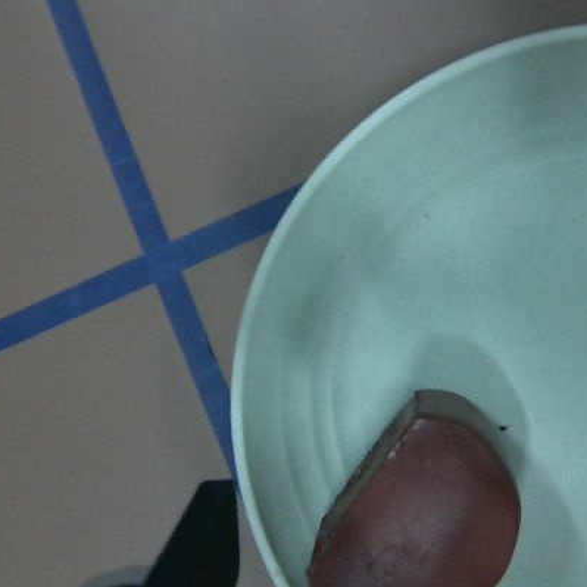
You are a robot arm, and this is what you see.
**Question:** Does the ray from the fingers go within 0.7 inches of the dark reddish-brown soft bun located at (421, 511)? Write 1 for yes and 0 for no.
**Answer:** 1

